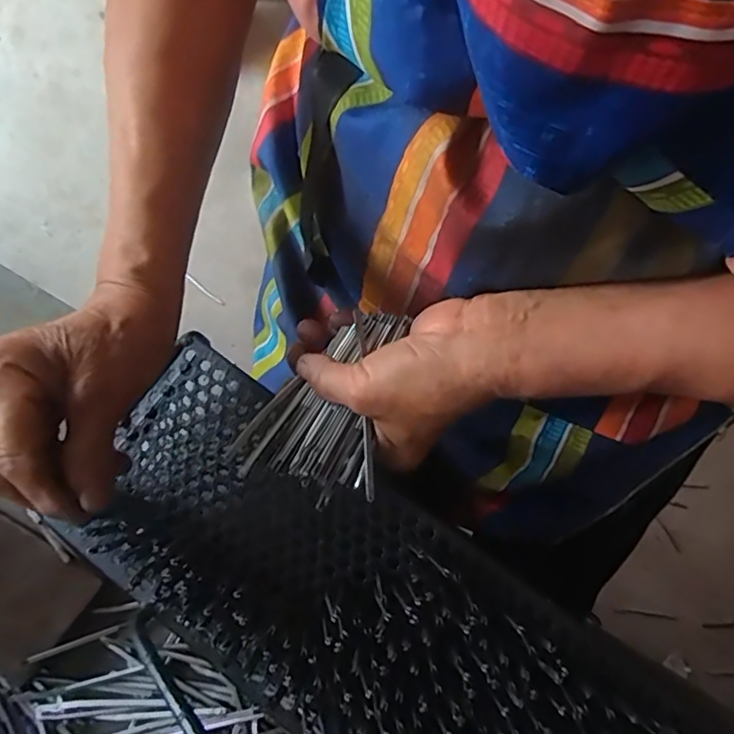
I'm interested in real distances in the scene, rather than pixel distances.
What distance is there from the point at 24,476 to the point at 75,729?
0.848 ft

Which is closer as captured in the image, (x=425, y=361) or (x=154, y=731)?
(x=425, y=361)

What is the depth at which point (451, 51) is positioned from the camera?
208mm

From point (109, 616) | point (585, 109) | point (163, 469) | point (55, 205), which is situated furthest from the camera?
point (55, 205)

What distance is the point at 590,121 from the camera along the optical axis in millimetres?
168

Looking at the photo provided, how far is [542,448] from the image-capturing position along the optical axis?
42.1 centimetres

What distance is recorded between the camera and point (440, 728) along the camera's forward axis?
0.946 ft

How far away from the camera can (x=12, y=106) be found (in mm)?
1089

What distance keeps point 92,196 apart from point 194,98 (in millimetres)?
852

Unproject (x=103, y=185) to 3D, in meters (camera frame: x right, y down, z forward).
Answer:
(-0.481, -0.332, 1.050)

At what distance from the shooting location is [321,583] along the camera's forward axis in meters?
0.35

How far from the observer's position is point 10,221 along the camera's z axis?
3.431 ft

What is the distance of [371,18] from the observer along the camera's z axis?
0.718ft

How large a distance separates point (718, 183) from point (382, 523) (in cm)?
24.8

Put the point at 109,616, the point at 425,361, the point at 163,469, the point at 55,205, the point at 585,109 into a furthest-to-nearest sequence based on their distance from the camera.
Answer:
1. the point at 55,205
2. the point at 109,616
3. the point at 163,469
4. the point at 425,361
5. the point at 585,109

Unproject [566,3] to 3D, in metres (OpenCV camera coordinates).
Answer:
(0.048, -0.088, 0.140)

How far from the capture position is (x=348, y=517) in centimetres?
35.4

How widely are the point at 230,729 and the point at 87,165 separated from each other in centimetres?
99.6

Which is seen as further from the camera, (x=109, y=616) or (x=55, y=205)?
(x=55, y=205)

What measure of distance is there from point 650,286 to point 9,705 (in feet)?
1.60

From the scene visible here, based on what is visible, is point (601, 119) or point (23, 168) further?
point (23, 168)

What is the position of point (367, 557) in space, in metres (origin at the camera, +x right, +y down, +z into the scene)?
(0.000, 0.116, 0.350)
